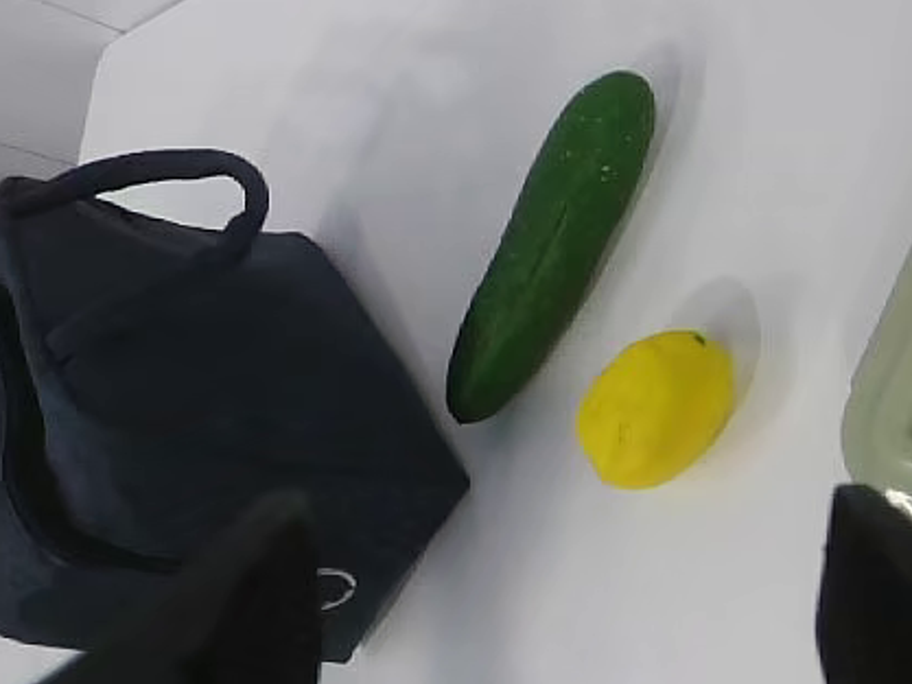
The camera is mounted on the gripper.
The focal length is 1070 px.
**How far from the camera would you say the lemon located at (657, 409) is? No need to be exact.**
38 cm

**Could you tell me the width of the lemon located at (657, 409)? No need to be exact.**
7 cm

